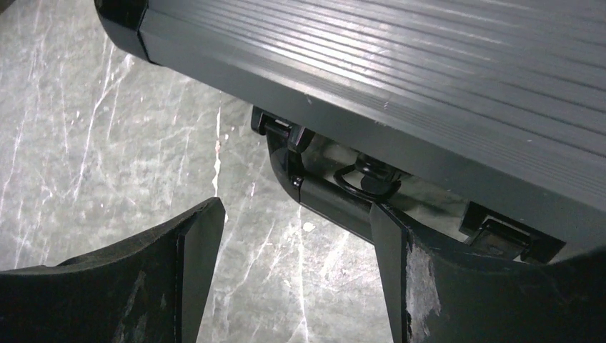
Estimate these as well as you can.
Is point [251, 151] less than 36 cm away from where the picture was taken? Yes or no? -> Yes.
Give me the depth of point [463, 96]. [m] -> Maybe 0.089 m.
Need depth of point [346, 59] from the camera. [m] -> Its depth is about 0.102 m.
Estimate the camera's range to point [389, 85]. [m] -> Close to 0.097 m.
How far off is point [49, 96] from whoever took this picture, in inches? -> Roughly 13.7 in.
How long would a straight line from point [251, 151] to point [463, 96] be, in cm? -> Looks like 17.2 cm.
